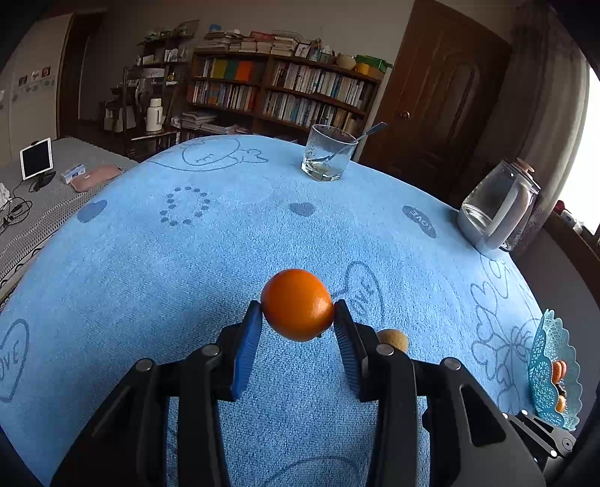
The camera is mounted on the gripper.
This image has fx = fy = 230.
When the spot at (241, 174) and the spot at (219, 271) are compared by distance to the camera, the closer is the spot at (219, 271).
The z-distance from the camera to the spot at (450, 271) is 258 mm.
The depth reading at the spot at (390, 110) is 1424 mm.
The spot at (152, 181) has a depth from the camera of 220 mm.
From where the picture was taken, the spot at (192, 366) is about 67 mm away.
